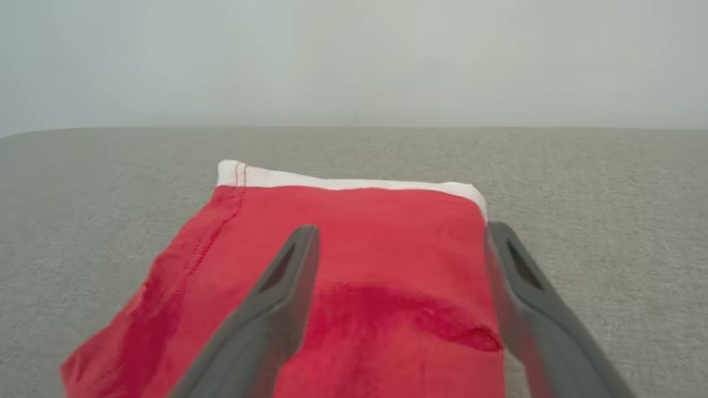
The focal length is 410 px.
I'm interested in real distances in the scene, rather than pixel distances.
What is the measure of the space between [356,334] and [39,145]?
0.485 metres

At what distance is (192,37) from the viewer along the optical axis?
574mm

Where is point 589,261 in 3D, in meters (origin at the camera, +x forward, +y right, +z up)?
(0.206, 0.129, -0.034)

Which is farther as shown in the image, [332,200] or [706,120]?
[706,120]

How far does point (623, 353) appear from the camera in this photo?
0.533ft

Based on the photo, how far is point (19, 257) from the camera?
1.024 feet

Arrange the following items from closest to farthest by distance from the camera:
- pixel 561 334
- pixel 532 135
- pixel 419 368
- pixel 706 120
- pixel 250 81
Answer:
pixel 561 334 < pixel 419 368 < pixel 532 135 < pixel 706 120 < pixel 250 81

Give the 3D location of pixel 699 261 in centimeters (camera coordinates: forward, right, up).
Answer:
(19.1, 18.6, -3.3)

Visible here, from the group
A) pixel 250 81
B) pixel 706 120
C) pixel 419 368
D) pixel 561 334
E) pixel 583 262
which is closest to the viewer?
pixel 561 334

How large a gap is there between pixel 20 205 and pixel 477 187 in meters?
0.377

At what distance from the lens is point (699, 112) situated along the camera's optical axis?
41.8cm

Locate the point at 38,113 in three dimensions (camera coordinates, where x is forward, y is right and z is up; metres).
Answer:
(0.748, -0.517, 0.140)

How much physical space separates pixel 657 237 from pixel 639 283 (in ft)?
0.135

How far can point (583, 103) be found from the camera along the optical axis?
0.457 m

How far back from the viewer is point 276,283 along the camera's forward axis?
92mm

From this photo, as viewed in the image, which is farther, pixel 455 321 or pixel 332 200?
pixel 332 200

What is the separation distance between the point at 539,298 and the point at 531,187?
21.2 centimetres

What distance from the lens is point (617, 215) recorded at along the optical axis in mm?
231

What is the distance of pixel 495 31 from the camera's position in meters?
0.447

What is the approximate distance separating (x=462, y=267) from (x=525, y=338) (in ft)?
0.376

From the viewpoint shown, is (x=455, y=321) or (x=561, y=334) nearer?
(x=561, y=334)

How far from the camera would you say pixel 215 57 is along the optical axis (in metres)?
0.581

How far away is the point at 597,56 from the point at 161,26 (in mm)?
541
